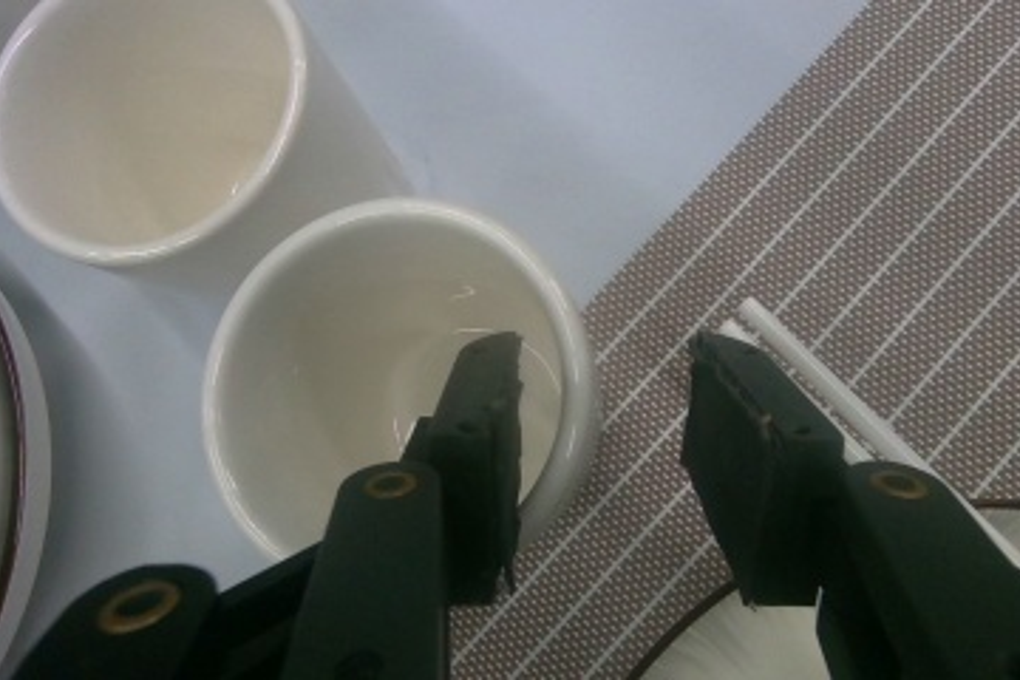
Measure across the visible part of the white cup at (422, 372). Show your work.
Actual span ≈ 6.2 cm
Edges: (204, 385), (589, 363)
Span in the image = √((589 - 204)² + (385 - 363)²) = 386 px
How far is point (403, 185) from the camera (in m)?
0.17
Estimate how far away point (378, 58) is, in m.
0.18
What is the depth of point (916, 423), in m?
0.15
